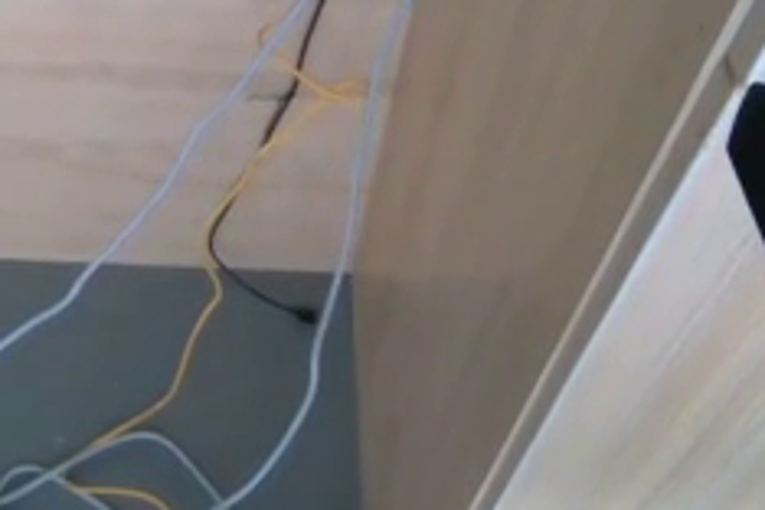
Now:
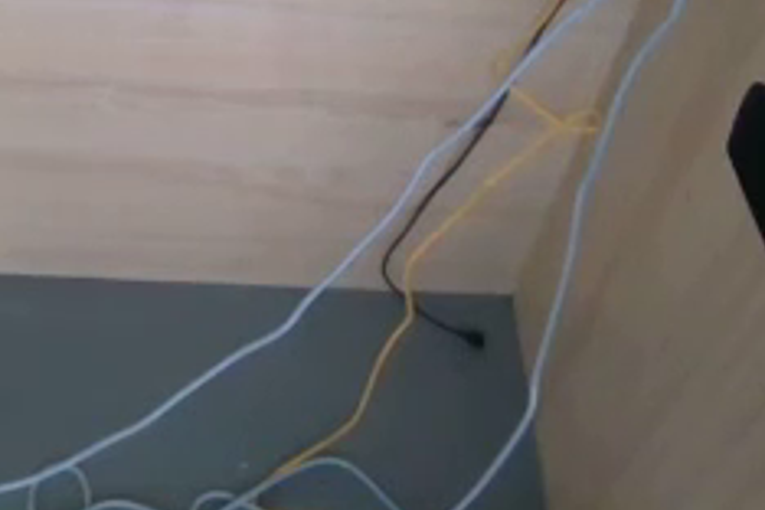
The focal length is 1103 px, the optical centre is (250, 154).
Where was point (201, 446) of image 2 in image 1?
[17, 420]
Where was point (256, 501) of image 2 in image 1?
[66, 475]
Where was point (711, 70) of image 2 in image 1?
[454, 40]
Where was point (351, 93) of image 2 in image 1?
[147, 66]
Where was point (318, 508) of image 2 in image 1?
[125, 481]
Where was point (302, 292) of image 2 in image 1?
[137, 270]
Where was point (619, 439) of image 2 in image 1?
[396, 411]
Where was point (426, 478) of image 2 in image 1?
[240, 454]
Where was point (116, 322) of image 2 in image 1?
out of view
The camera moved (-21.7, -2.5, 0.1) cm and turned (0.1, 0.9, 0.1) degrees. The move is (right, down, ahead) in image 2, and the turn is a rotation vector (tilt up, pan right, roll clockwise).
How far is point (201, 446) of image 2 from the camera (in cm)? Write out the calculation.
Same point in image 1: (17, 420)
Lens distortion: small
With the camera's turn undone = (17, 420) rotated by (-0.1, -0.9, -0.1) degrees = (-1, 423)
Shift in x = -1 − 201 = -202 px
Pixels from centre = -1 − 250 = -251 px
Depth = (focal length × move right − pixels from centre × move ahead) / shift = (1103 × (-21.7) − (-251) × 0.1) / (-202) = (-23935.1 − (-25.1)) / (-202) = -23910 / (-202) = 118.4 cm
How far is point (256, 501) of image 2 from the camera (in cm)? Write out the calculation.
Same point in image 1: (66, 475)
Lens distortion: small
With the camera's turn undone = (66, 475) rotated by (-0.1, -0.9, -0.1) degrees = (49, 478)
Shift in x = 49 − 256 = -207 px
Pixels from centre = 49 − 250 = -201 px
Depth = (focal length × move right − pixels from centre × move ahead) / shift = (1103 × (-21.7) − (-201) × 0.1) / (-207) = (-23935.1 − (-20.1)) / (-207) = -23915 / (-207) = 115.5 cm
